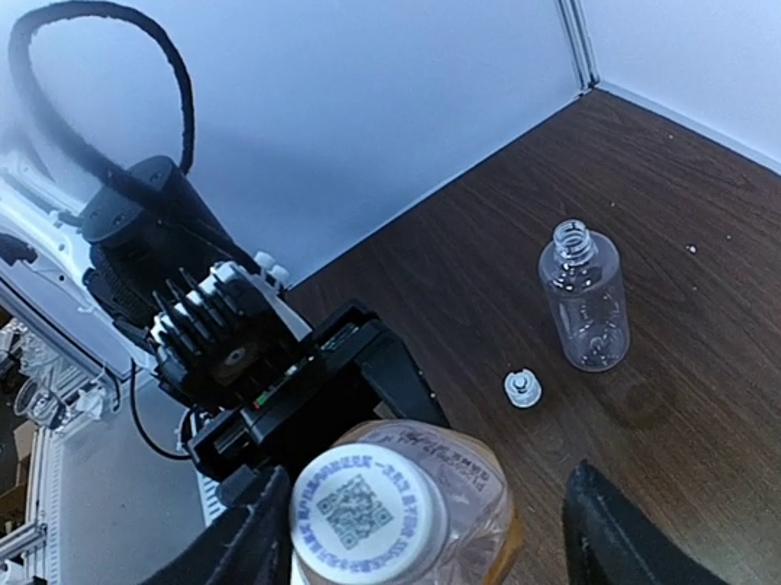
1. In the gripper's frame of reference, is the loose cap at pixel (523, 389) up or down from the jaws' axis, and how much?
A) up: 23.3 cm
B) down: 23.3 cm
B
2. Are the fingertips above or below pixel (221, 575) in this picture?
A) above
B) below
A
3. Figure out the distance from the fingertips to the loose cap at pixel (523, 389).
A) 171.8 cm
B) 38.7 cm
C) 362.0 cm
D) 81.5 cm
B
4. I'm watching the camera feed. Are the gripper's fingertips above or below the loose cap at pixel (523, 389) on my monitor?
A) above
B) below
B
